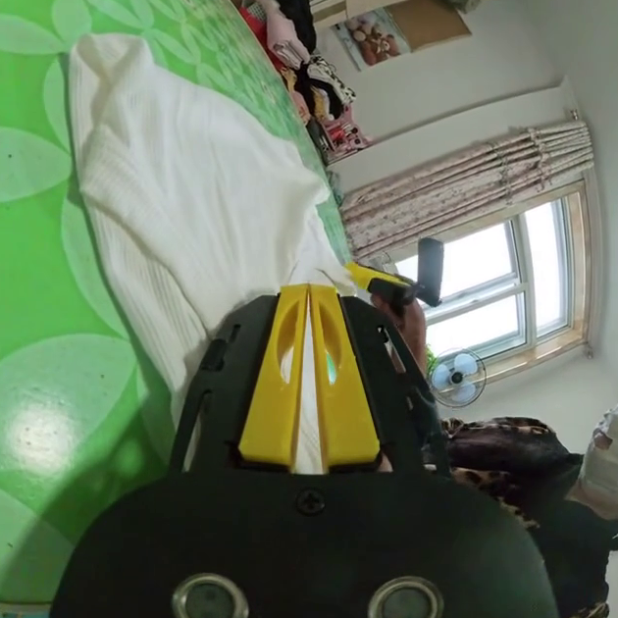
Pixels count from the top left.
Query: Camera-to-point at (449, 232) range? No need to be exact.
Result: 7 feet
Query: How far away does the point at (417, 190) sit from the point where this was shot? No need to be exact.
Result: 6 feet
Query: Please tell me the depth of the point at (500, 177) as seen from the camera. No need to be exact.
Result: 5 feet
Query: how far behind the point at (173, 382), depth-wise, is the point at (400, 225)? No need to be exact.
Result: 6 feet
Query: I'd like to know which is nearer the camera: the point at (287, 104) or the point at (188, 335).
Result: The point at (188, 335)
